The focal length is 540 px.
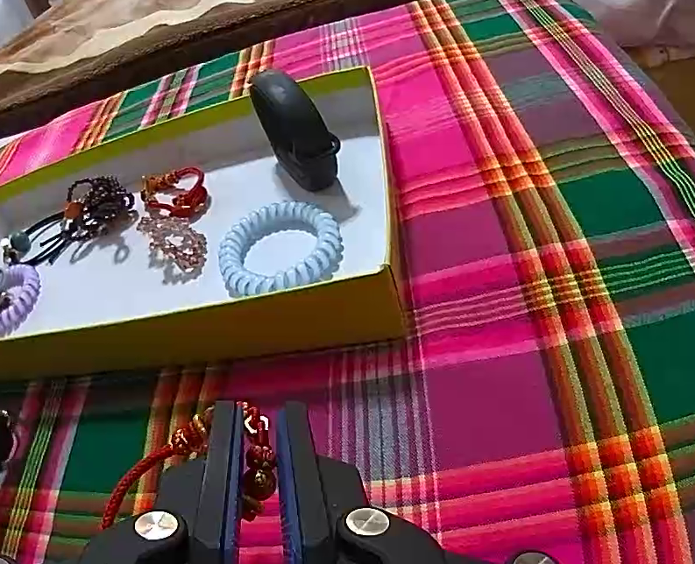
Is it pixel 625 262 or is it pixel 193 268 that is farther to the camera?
pixel 193 268

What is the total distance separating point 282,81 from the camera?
0.228 metres

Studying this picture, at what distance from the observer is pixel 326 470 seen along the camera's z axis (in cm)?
9.3

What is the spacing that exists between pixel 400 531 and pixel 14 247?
31.2cm

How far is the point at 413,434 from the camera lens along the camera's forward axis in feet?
0.535

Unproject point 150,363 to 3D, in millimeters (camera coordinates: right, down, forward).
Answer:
(-77, 32, 202)

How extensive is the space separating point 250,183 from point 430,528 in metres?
0.196

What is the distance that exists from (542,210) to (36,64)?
0.906m

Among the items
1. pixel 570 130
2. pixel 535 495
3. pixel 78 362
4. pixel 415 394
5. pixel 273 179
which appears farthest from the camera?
pixel 273 179

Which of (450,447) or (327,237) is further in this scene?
(327,237)

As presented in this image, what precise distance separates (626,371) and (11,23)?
261.3 centimetres

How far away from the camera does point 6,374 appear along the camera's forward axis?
0.710ft

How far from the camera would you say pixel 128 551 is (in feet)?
0.214

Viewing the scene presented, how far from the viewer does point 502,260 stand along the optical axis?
19.7 cm

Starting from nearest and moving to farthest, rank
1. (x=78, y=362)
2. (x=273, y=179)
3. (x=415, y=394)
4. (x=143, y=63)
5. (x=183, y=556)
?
(x=183, y=556), (x=415, y=394), (x=78, y=362), (x=273, y=179), (x=143, y=63)

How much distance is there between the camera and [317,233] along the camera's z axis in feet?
0.759

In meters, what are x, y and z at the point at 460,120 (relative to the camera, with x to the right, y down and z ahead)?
(0.060, -0.082, 0.264)

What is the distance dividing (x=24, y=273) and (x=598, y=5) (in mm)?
555

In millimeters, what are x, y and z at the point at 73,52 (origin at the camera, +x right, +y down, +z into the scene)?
(-452, -397, 774)

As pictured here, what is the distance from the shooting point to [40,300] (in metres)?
0.257

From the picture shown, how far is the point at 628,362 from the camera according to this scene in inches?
6.16

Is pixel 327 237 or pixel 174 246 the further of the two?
pixel 174 246

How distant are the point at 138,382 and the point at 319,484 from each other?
5.57 inches
